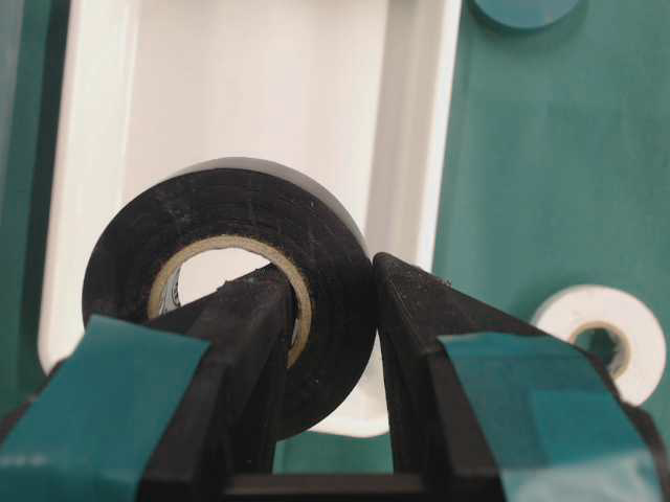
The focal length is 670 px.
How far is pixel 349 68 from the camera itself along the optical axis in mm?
418

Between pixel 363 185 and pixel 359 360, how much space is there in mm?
274

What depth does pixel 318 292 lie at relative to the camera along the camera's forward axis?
0.483 feet

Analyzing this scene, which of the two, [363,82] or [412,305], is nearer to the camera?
[412,305]

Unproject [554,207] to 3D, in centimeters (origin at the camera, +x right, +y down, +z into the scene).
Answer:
(13.7, -2.6, 41.1)

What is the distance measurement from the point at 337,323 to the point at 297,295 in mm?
11

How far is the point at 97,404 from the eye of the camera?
78 mm

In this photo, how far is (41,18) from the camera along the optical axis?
435 mm

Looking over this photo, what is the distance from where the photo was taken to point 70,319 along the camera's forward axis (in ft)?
1.318

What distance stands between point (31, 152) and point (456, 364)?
0.411m

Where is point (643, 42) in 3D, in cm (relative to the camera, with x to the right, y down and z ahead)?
(18.9, -12.6, 40.4)

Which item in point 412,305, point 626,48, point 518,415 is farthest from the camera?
point 626,48

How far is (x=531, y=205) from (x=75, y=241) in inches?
10.95

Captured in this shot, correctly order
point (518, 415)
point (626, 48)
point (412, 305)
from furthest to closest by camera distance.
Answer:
point (626, 48), point (412, 305), point (518, 415)

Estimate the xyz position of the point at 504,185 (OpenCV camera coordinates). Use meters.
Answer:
(0.107, -0.040, 0.414)

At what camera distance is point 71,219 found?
15.58 inches

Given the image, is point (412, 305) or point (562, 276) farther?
point (562, 276)

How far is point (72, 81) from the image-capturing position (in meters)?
0.390

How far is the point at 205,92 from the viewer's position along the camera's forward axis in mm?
425

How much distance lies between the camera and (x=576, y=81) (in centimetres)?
40.8

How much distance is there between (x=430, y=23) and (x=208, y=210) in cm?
29.0

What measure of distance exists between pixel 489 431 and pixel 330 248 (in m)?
0.073
